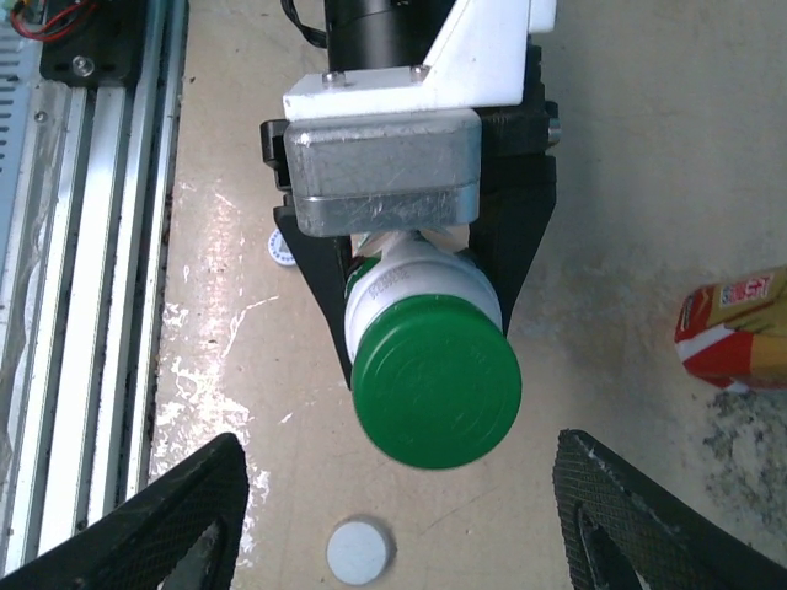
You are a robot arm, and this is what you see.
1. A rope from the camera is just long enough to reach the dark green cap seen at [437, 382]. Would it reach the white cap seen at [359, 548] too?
No.
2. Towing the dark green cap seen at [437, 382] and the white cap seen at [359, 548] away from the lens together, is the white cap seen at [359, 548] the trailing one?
No.
